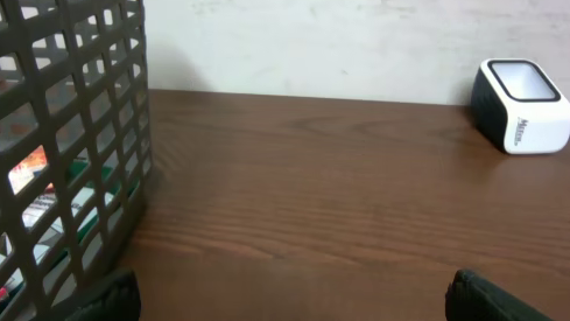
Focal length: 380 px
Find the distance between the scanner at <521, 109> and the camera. 446 mm.
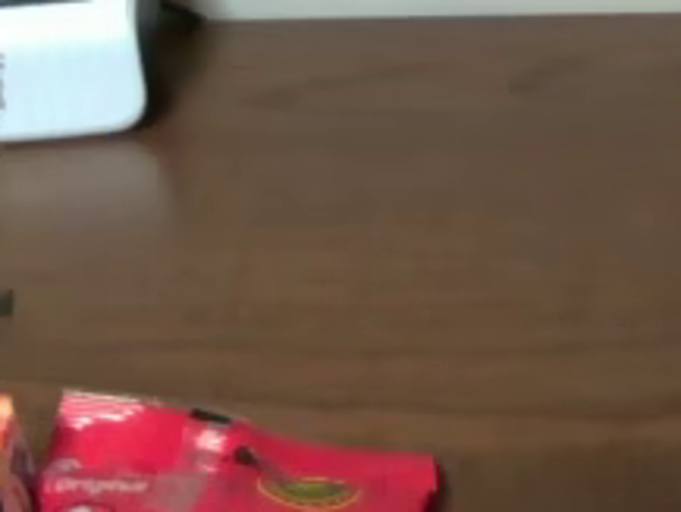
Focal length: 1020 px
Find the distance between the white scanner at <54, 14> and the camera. 494 mm.
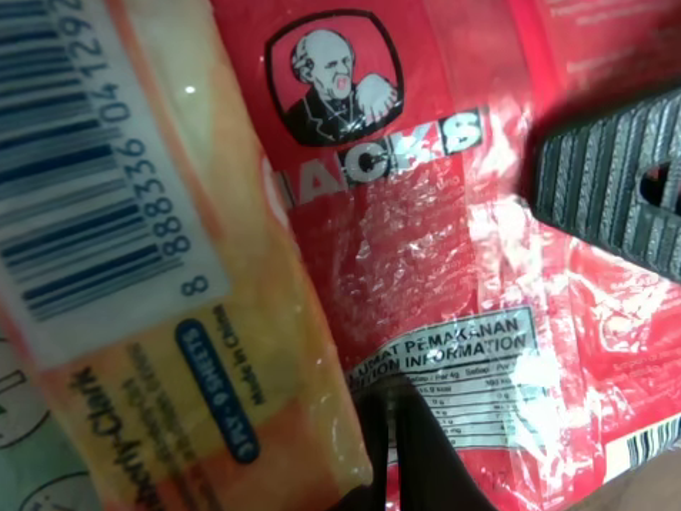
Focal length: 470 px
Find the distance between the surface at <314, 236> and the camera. 86 mm.
